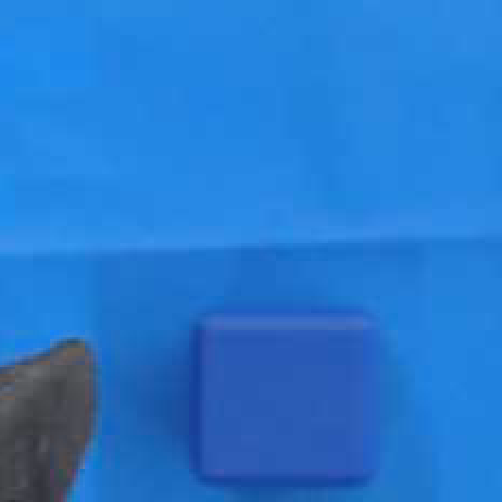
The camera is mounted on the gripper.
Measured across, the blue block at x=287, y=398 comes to 42 millimeters.
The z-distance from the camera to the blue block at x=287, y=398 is 311 millimeters.
